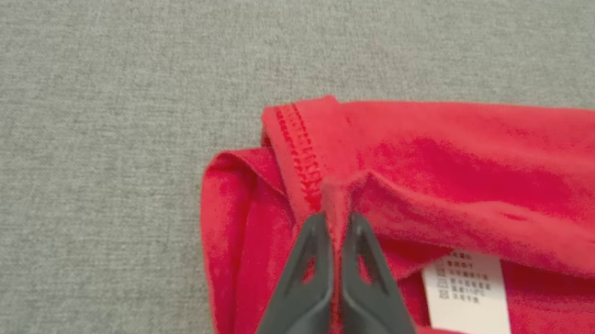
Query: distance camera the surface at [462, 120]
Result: about 140mm
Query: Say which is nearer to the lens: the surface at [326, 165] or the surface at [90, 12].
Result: the surface at [326, 165]
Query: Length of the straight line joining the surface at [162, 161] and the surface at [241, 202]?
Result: about 34mm
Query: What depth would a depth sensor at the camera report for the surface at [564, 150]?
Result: about 143mm
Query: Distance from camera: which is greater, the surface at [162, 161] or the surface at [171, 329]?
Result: the surface at [162, 161]
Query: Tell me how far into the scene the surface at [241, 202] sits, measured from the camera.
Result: about 134mm
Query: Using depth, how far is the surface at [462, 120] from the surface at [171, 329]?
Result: about 106mm
